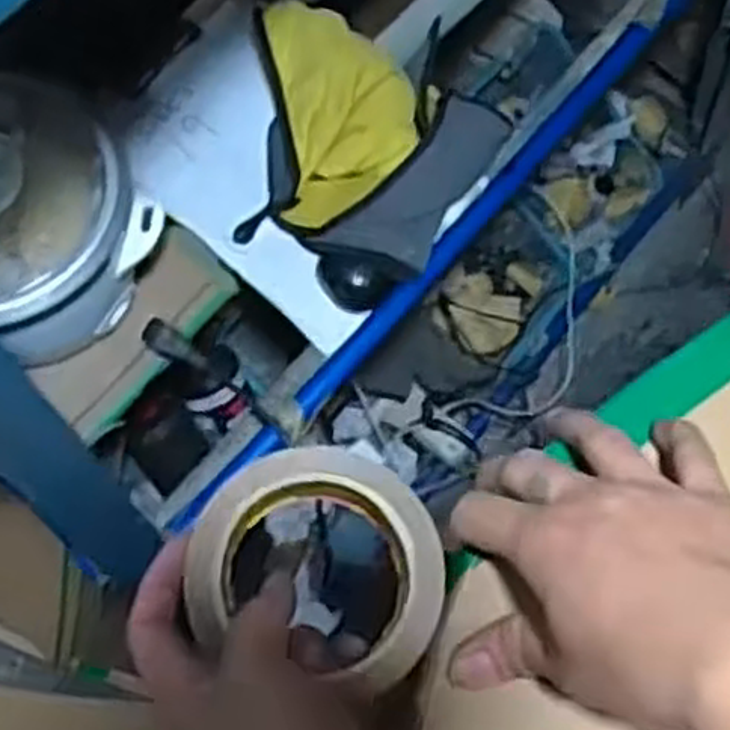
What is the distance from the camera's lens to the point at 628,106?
1.693m

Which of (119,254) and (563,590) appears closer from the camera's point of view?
(563,590)

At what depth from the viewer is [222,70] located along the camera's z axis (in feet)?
3.404

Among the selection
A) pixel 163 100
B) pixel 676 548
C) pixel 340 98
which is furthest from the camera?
pixel 163 100

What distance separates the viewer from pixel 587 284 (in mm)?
1590

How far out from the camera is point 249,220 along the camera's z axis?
0.977 meters

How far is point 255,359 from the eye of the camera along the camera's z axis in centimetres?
136.3

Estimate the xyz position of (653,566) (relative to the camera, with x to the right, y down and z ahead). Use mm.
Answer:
(95, 66, 356)

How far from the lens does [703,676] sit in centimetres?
32.5

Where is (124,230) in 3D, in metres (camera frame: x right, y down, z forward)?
(-0.177, -0.100, 0.815)

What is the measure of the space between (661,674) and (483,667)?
0.335 feet

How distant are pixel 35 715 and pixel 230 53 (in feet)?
3.011

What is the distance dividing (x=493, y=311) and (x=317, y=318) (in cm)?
63.6

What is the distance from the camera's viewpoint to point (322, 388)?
35.21 inches

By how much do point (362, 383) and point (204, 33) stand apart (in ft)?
1.877

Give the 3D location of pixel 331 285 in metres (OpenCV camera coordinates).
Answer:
(-0.029, -0.069, 0.957)

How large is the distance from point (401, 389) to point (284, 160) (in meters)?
0.565

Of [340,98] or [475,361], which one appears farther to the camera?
[475,361]

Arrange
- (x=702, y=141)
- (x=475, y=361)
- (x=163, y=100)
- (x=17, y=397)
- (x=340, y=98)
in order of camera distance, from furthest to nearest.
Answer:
(x=702, y=141) → (x=475, y=361) → (x=163, y=100) → (x=340, y=98) → (x=17, y=397)

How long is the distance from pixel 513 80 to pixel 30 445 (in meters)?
1.200

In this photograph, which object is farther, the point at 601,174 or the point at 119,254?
the point at 601,174

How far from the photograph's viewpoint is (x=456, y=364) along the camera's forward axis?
152.2cm

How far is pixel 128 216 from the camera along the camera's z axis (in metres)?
0.808
